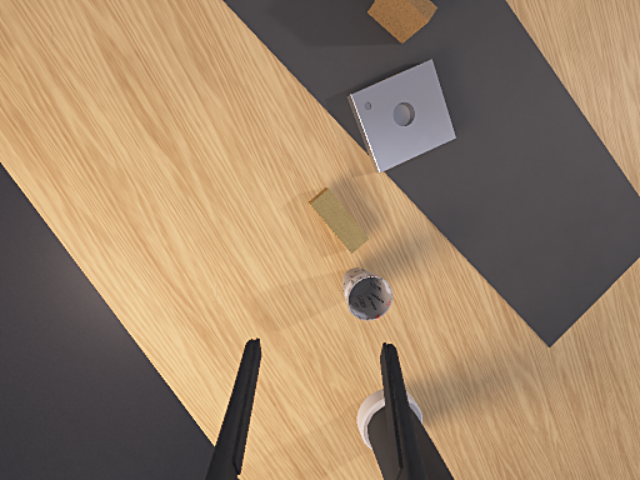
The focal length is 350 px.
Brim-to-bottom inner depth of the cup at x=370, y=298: 5 centimetres
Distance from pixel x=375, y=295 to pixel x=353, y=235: 8 centimetres
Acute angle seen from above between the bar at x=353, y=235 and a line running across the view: 51 degrees
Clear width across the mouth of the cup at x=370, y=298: 5 centimetres
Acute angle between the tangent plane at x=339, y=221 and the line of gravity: 90 degrees
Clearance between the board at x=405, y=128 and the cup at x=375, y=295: 12 centimetres
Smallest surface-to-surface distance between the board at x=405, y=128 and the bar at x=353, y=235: 6 centimetres
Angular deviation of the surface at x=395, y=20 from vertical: 0 degrees
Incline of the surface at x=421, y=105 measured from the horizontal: 0 degrees
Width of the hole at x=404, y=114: 3 centimetres
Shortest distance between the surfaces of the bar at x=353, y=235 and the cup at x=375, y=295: 2 centimetres
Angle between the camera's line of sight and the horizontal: 74 degrees
